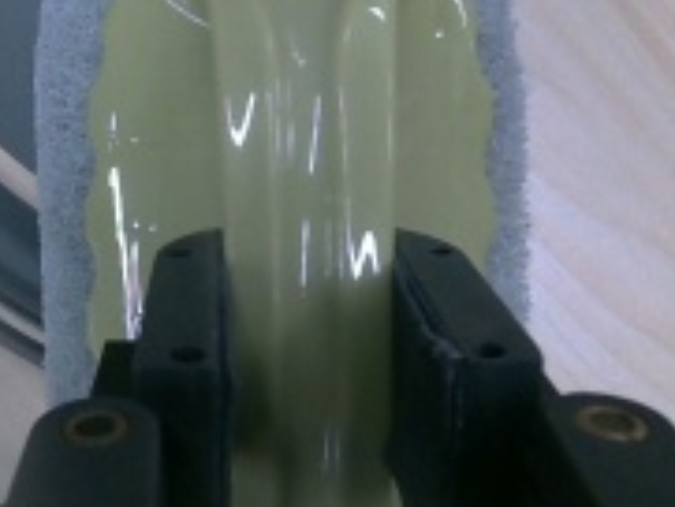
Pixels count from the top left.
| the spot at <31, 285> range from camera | 22.5cm |
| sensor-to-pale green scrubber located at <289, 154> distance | 9.1cm |
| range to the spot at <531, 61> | 23.9cm |
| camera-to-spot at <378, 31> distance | 9.5cm |
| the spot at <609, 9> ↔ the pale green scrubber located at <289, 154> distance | 17.9cm |
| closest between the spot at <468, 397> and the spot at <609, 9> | the spot at <468, 397> |
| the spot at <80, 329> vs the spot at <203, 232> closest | the spot at <203, 232> |
